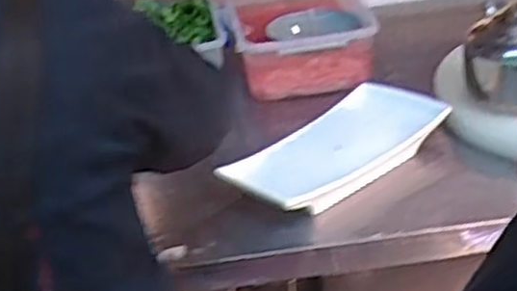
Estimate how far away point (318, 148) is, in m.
1.024
